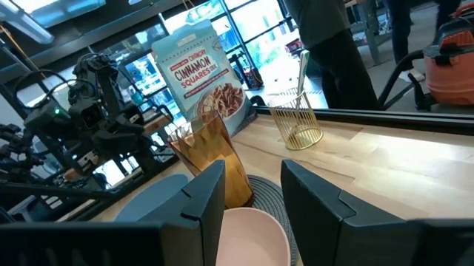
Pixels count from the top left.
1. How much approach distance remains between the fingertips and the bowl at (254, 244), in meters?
About 0.142 meters.
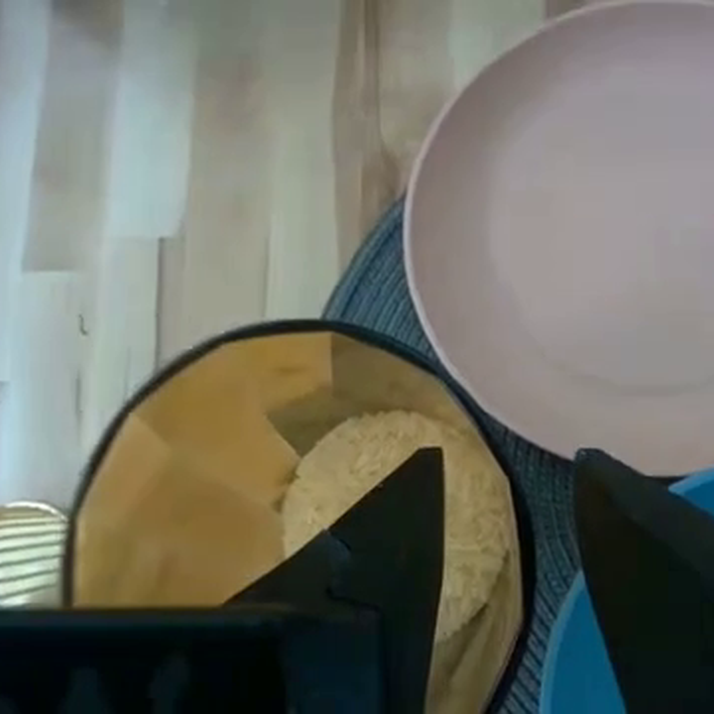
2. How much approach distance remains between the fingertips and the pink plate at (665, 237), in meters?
About 0.175 meters.
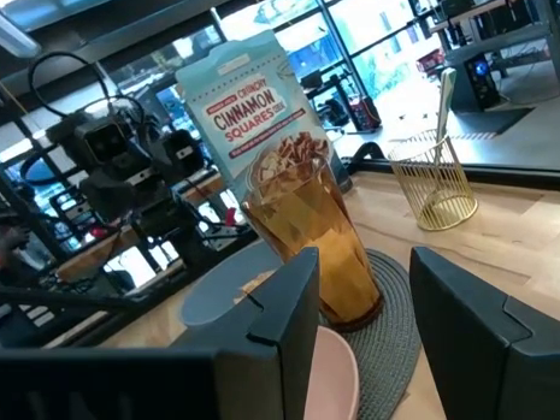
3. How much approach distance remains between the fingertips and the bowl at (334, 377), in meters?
About 0.151 meters.
